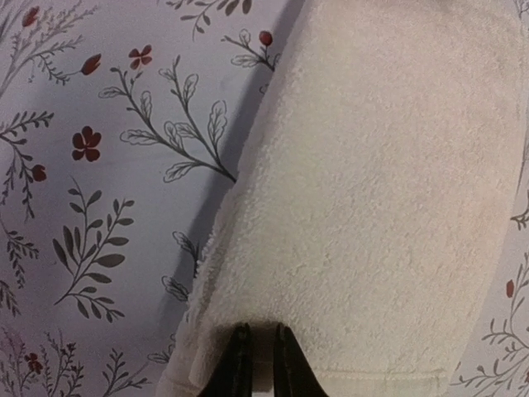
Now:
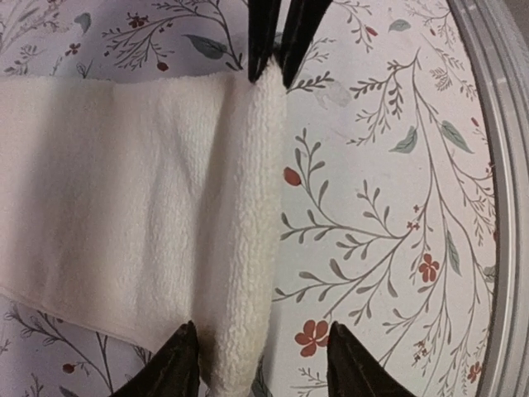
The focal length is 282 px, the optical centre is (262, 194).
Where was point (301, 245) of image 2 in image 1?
[489, 345]
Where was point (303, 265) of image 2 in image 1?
[482, 361]
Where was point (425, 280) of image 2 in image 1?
[525, 381]
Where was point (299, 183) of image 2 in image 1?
[511, 295]
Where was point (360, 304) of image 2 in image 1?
[491, 392]
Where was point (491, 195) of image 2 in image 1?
out of view
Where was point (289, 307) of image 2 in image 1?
[459, 389]
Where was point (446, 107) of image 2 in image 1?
out of view
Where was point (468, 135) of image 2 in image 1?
out of view
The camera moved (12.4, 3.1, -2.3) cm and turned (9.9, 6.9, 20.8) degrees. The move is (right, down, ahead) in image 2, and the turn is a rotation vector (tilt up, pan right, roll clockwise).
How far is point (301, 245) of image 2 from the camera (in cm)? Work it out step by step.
Same point in image 1: (489, 345)
Lens distortion: too large to triangulate
Depth: about 13.6 cm
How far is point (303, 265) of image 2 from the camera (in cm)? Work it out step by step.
Same point in image 1: (482, 361)
Lens distortion: too large to triangulate
Depth: about 13.4 cm
